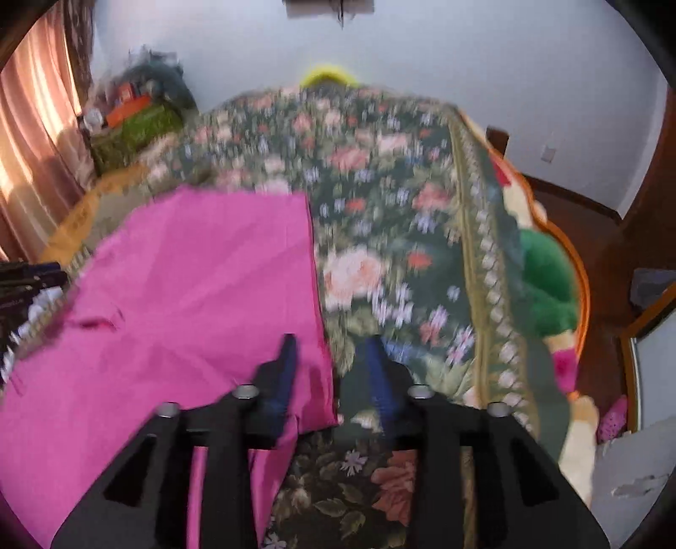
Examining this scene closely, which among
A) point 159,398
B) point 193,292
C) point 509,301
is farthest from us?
point 193,292

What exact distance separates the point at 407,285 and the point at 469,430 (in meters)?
0.143

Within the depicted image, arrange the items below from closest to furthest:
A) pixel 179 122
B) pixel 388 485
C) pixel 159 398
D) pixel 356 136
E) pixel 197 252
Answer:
pixel 388 485, pixel 159 398, pixel 197 252, pixel 356 136, pixel 179 122

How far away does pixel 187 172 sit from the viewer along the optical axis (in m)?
0.481

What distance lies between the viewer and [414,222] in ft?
0.784

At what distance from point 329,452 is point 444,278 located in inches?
6.05

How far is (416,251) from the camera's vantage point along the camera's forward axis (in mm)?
216

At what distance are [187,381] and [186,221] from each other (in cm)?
18.6

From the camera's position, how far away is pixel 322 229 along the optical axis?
0.904ft

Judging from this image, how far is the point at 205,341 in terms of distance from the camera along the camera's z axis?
0.167m

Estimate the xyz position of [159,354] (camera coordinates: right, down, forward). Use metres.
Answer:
(-0.123, 0.053, 0.153)

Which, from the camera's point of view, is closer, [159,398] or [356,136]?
[159,398]

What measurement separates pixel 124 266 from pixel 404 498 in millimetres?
329

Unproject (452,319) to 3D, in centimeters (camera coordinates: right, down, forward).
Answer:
(8.7, 2.8, 17.0)

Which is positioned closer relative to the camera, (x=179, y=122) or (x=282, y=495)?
(x=282, y=495)

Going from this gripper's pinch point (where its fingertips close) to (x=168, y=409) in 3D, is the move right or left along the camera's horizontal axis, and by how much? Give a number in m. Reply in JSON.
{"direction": "left", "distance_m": 0.053}

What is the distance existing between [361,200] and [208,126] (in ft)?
1.693

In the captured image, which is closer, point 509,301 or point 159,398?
point 159,398

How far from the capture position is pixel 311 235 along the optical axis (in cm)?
26.4

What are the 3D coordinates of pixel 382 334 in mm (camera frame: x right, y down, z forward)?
(37, 38, 179)

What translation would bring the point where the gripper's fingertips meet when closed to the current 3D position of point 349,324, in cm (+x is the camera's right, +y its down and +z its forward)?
(1.3, -0.3, 6.5)

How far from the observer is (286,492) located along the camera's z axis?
119 mm

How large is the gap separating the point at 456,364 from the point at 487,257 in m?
0.110

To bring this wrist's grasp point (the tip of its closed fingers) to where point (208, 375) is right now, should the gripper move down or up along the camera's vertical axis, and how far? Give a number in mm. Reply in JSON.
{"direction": "down", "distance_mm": 25}

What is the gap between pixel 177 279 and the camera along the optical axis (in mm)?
215

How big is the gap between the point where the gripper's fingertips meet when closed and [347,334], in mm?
63

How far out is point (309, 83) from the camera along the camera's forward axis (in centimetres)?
106.6
